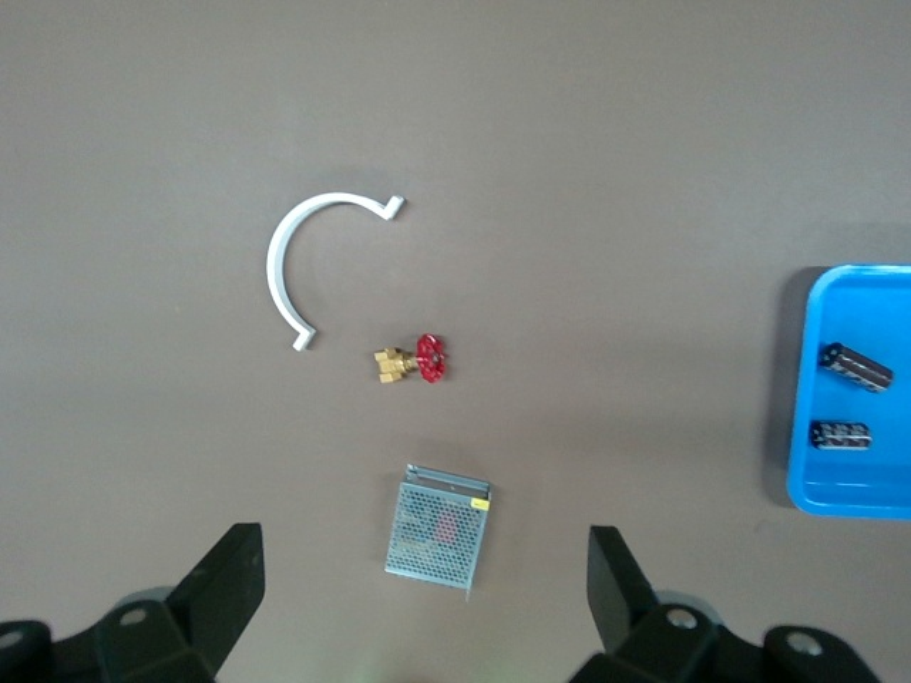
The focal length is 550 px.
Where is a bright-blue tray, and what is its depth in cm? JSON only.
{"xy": [859, 305], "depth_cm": 57.2}
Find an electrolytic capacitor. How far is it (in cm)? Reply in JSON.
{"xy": [827, 434], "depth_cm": 57.6}
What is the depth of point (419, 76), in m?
0.57
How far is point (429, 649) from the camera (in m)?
0.67
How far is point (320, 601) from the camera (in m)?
0.67
